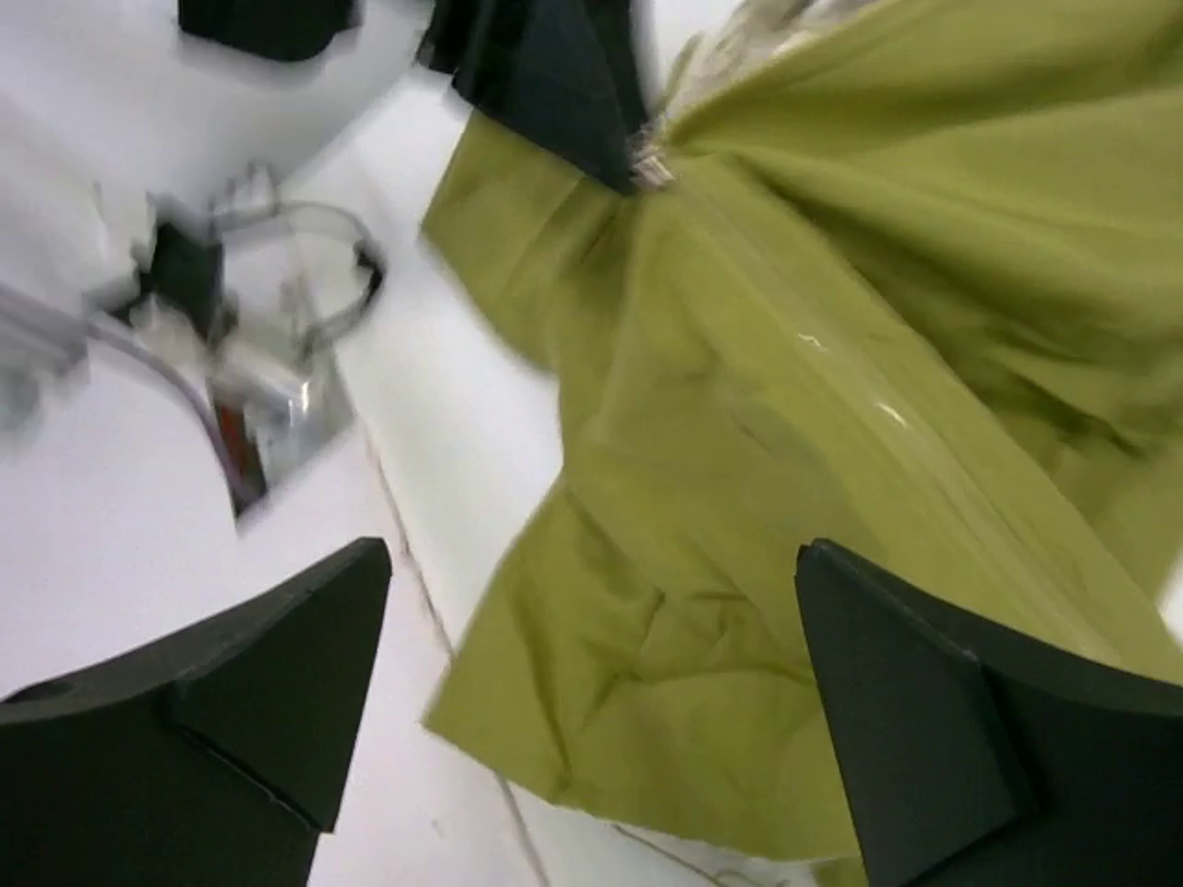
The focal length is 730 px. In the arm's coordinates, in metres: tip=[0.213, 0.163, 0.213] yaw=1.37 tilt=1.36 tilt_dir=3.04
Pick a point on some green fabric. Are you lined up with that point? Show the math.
Green fabric: pixel (740, 481)
Going straight down, the gripper lands at: (806, 699)
Offset right in the image ≈ -0.011 m
Offset up in the image ≈ 0.093 m
Image right, in the arm's axes = (cos(yaw), sin(yaw)) = (cos(1.37), sin(1.37)) = (0.199, 0.980)
Image up, in the arm's axes = (-sin(yaw), cos(yaw)) = (-0.980, 0.199)
Move = offset right × image right + offset up × image up = -0.011 × (0.199, 0.980) + 0.093 × (-0.980, 0.199) = (-0.093, 0.008) m
Goal = tip + move = (0.213, 0.163) + (-0.093, 0.008) = (0.120, 0.171) m
Length of the move = √((-0.093)² + 0.008²) = 0.093 m
Lined up (within 0.02 m)? 0.093 ≥ 0.02, so no
